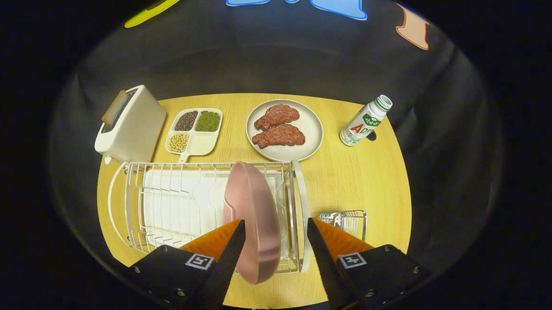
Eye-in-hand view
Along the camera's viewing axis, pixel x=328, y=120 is 0.468 m out.
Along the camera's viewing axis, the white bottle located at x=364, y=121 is 0.316 m out.
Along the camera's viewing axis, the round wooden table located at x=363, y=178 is 0.382 m out.
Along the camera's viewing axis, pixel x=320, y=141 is 0.383 m out.
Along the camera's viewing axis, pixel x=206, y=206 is 0.309 m out.
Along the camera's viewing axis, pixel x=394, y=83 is 0.404 m out.
